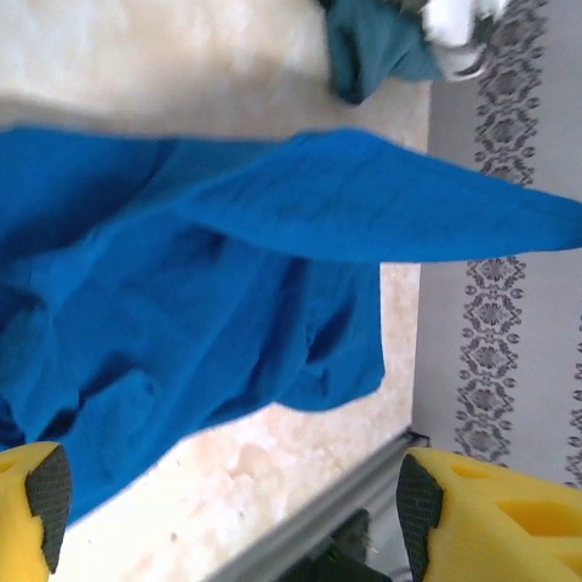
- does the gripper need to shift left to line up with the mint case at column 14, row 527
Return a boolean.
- not in this picture
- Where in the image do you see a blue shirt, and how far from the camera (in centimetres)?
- column 154, row 304, 27 centimetres
